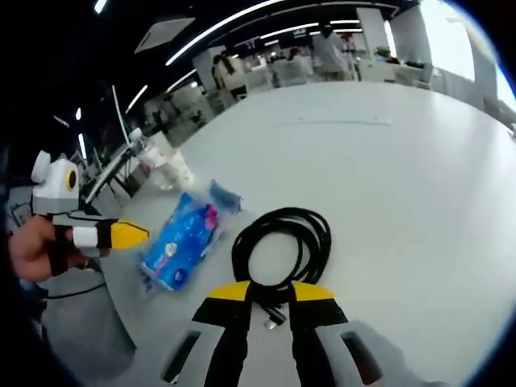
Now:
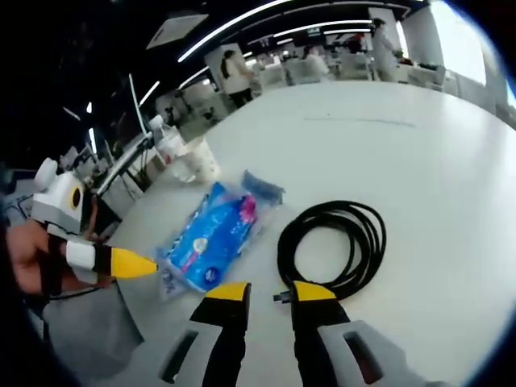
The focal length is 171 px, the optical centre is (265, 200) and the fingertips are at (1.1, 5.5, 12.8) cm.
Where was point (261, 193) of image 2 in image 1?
[224, 201]
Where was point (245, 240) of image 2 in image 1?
[207, 245]
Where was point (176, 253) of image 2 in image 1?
[151, 257]
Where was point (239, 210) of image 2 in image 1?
[204, 218]
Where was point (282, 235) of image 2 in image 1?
[237, 240]
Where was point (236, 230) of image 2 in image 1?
[200, 236]
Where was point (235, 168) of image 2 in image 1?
[206, 177]
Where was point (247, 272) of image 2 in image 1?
[209, 273]
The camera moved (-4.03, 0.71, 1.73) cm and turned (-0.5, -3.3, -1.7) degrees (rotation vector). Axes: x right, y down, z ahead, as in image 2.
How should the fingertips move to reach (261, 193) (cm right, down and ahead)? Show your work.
In image 1: (224, 201)
Lens distortion: small
Without the rotation = (224, 201) rotated by (0.5, 3.3, 1.7) degrees = (234, 198)
Disparity in x = 234 − 261 = -27 px
Pixels from centre = 234 − 265 = -31 px
Depth = (focal length × move right − pixels from centre × move ahead) ÷ disparity = (171 × (-4.03) − (-31) × 1.73) ÷ (-27) = (-689.13 − (-53.63)) ÷ (-27) = -635.5 ÷ (-27) = 23.5 cm
Right of the camera = (x − centre x) × depth ÷ focal length = (261 − 265) × 23.5 ÷ 171 = -0.5 cm
Down from the camera = (y − centre y) × depth ÷ focal length = (193 − 200) × 23.5 ÷ 171 = -1.0 cm
Offset = (right, down, depth) − fingertips = (-0.5, -1.0, 23.5) − (1.1, 5.5, 12.8) = (-1.6, -6.5, 10.7) cm
Would closing now pinch that exact spot? no
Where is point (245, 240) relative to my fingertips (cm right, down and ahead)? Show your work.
In image 1: (207, 245)
Lens distortion: too large to triangulate
Depth by eye ≈ 19.3 cm
Right of the camera = (x − centre x) × depth ÷ focal length = (245 − 265) × 19.3 ÷ 171 = -2.3 cm
Down from the camera = (y − centre y) × depth ÷ focal length = (240 − 200) × 19.3 ÷ 171 = 4.5 cm
Offset = (right, down, depth) − fingertips = (-2.3, 4.5, 19.3) − (1.1, 5.5, 12.8) = (-3.4, -1.0, 6.5) cm
Would closing now pinch that exact spot? no
